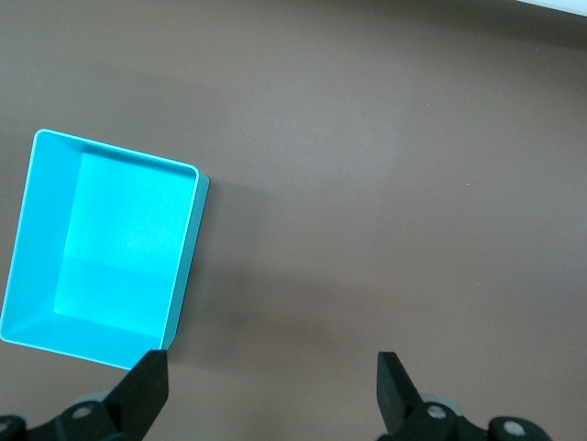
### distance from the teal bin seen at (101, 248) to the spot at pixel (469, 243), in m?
0.631 metres

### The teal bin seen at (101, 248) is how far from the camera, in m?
0.609 metres

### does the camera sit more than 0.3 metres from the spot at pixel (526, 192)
Yep

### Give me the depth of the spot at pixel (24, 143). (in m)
0.591 metres

